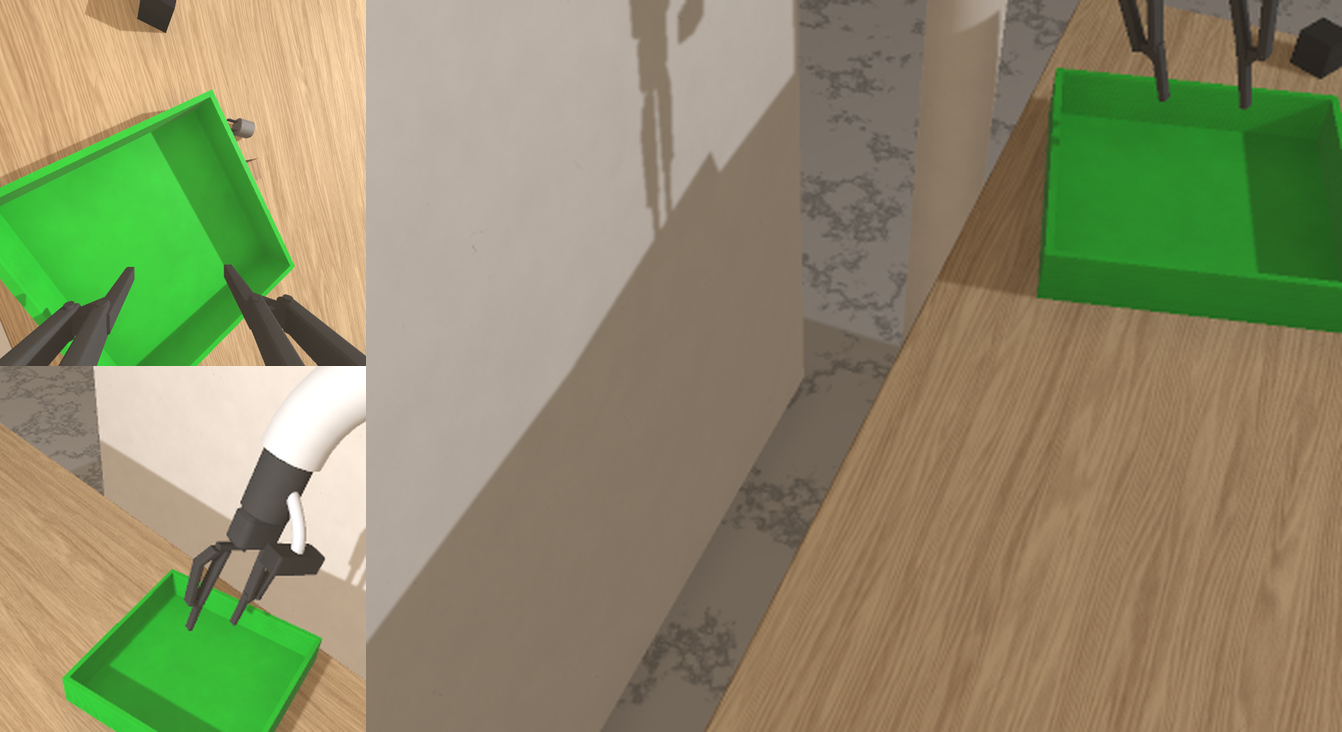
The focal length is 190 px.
Operator: camera distance: the plug @ 242,128 less than point 51,233?
Robot: No
Operator: What depth would a depth sensor at the camera report for point 284,91 (centimeters)? Tell me briefly.
Robot: Close to 31.5 centimetres.
Operator: What's the distance from my viewpoint to the tray @ 141,220 (centimeters)? Tell me briefly.
Robot: Depth: 22.9 centimetres.
Operator: I want to know how far point 124,309 is from the plug @ 242,128. In centimeters, please. Answer in a sentence.
Robot: My estimate is 26.9 centimetres.
Operator: Need to know the nearer one: point 224,203 or point 124,309. Answer in a sentence.
Robot: It's point 124,309.
Operator: depth of point 193,152
In centimeters, please. Answer in a sentence.
Robot: It's 25.3 centimetres away.
Operator: What's the camera depth reading for point 213,328 (centimeters)? Answer in a sentence.
Robot: I'd estimate 22.8 centimetres.
Operator: If I'm looking through this camera, how far away is point 141,226 (centimeters)? Answer in a sentence.
Robot: It's about 22.9 centimetres away.
